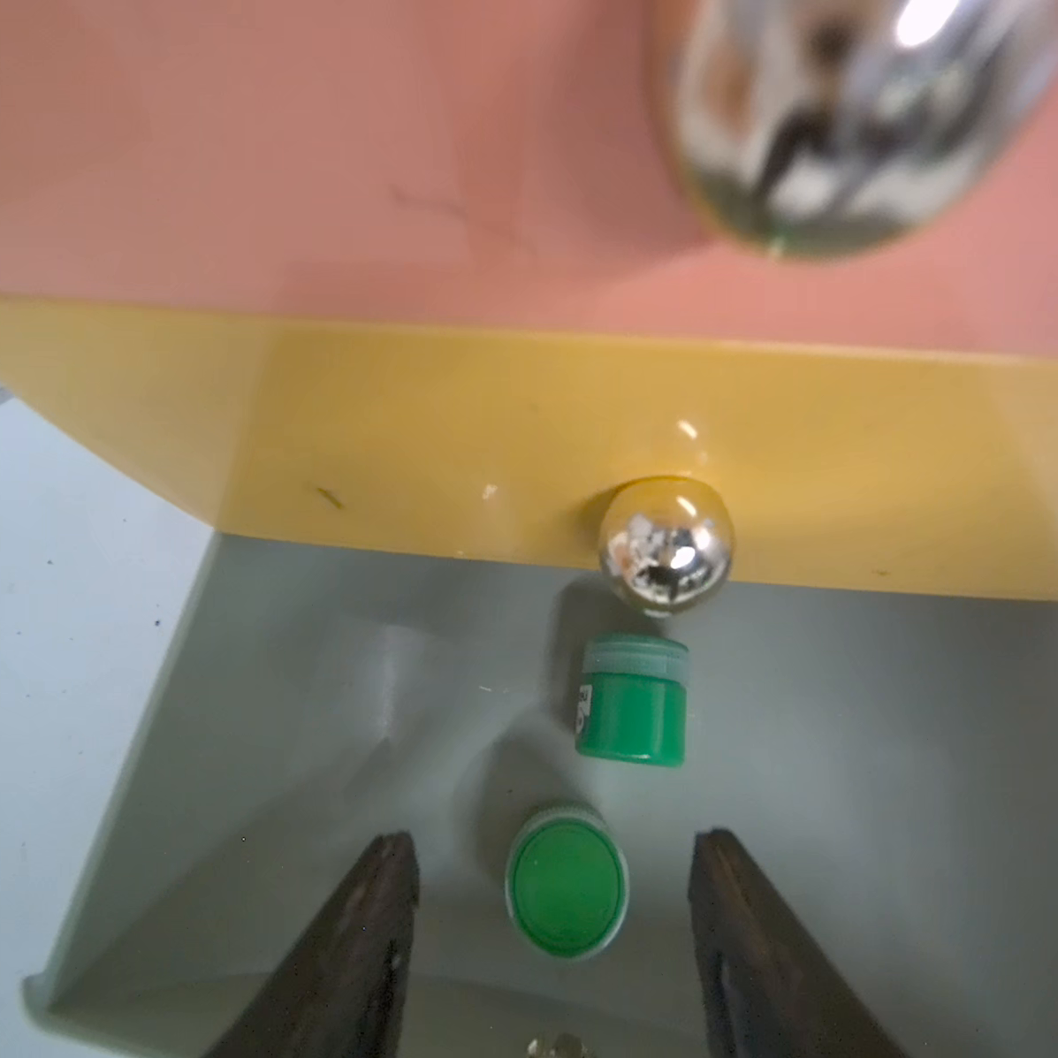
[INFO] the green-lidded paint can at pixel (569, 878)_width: 0.03 meters
